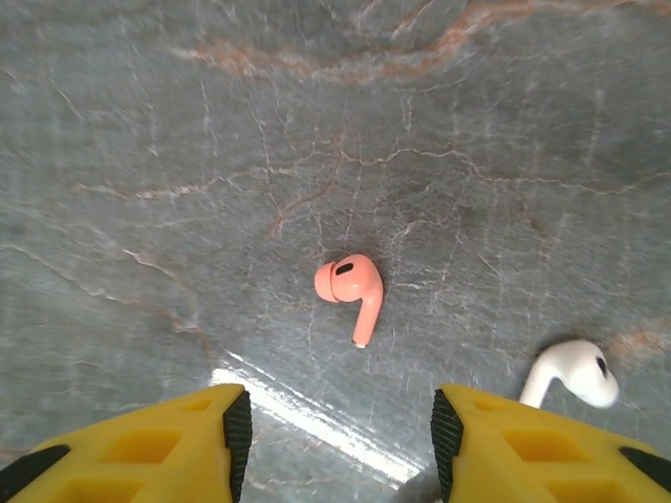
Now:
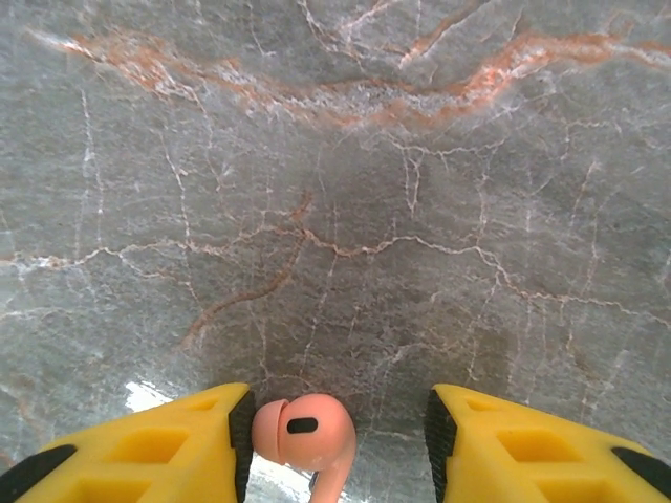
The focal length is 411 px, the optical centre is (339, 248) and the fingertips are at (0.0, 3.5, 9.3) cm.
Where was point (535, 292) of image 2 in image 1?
[497, 178]
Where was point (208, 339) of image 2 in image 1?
[284, 229]
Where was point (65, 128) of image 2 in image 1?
[192, 105]
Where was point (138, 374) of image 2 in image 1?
[243, 256]
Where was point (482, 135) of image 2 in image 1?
[451, 75]
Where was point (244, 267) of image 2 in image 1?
[304, 180]
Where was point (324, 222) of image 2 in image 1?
[352, 145]
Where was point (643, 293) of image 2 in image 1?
[575, 172]
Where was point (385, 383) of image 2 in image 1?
[400, 249]
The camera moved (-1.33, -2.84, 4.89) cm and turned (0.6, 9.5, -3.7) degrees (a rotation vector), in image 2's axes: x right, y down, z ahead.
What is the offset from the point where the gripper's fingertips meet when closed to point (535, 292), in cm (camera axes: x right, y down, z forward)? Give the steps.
Match in image 1: (497, 178)
Lens distortion: small
Without the rotation = (497, 178) rotated by (-0.6, -9.5, 3.7) degrees = (426, 193)
Disparity in x = 426 - 535 = -109 px
Pixels from centre = 426 - 339 = 87 px
Depth = (focal length · move right - pixels from centre · move ahead) / disparity = (411 · (-1.33) - 87 · 4.89) / (-109) = (-546.63 - 425.43) / (-109) = -972.06 / (-109) = 8.9 cm
Right of the camera = (x - centre x) · depth / focal length = (535 - 339) · 8.9 / 411 = 4.2 cm
Down from the camera = (y - centre y) · depth / focal length = (292 - 248) · 8.9 / 411 = 1.0 cm
Offset = (right, down, depth) - fingertips = (4.2, 1.0, 8.9) - (0.0, 3.5, 9.3) = (4.2, -2.5, -0.4) cm
Is that point where the fingertips would close? no
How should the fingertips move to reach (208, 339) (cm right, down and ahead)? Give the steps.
Match in image 1: (284, 229)
Lens distortion: small
Without the rotation = (284, 229) rotated by (-0.6, -9.5, 3.7) degrees = (214, 227)
Disparity in y = 227 - 339 = -112 px
Pixels from centre = 227 - 248 = -21 px
Depth = (focal length · move down - pixels from centre · move ahead) / disparity = (411 · (-2.84) - (-21) · 4.89) / (-112) = (-1167.24 - (-102.69)) / (-112) = -1064.55 / (-112) = 9.5 cm
Right of the camera = (x - centre x) · depth / focal length = (208 - 339) · 9.5 / 411 = -3.0 cm
Down from the camera = (y - centre y) · depth / focal length = (339 - 248) · 9.5 / 411 = 2.1 cm
Offset = (right, down, depth) - fingertips = (-3.0, 2.1, 9.5) - (0.0, 3.5, 9.3) = (-3.0, -1.4, 0.2) cm
Is that point where the fingertips would close? maybe
